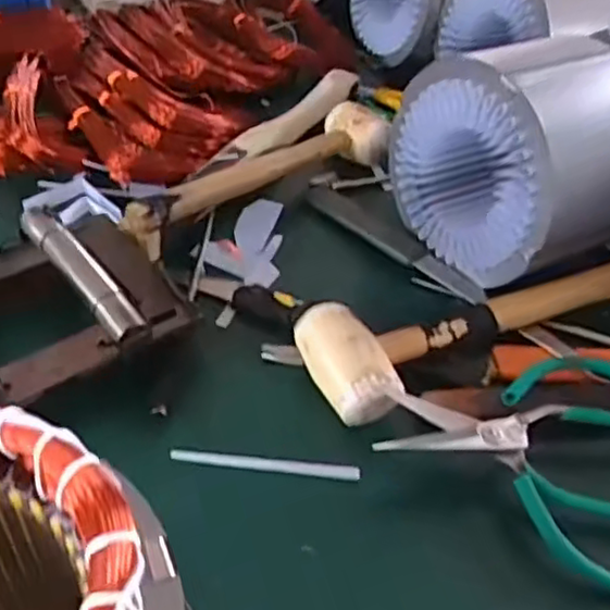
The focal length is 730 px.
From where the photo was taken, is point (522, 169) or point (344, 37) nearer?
point (522, 169)

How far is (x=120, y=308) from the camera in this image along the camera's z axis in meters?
0.447

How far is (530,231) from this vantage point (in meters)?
0.481

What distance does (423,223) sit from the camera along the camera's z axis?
567 mm

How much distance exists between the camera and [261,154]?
638 mm

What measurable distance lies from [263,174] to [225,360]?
18.0 centimetres

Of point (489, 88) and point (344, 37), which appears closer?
point (489, 88)

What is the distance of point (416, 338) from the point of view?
1.540 ft

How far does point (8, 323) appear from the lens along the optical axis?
49.7cm

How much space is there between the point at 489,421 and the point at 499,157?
17.1cm

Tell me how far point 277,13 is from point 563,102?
0.469 meters

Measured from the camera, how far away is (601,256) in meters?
0.619

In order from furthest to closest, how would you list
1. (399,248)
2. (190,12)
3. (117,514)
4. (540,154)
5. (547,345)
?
(190,12) > (399,248) > (547,345) > (540,154) > (117,514)

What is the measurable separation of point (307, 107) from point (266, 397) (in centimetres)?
33.0

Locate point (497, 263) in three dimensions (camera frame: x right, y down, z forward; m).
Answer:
(0.130, -0.028, 0.510)

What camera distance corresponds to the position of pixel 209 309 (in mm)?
520

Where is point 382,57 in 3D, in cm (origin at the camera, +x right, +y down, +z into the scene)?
(8.5, -27.5, 82.9)

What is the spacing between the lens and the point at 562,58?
1.763 ft

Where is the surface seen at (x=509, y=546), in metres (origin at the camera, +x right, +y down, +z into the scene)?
(0.116, 0.137, 0.422)

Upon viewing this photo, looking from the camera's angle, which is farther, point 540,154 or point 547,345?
point 547,345

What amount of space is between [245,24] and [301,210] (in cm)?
29.2

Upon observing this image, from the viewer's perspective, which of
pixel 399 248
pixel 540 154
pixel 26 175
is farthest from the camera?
pixel 26 175

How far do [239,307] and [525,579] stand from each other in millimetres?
249
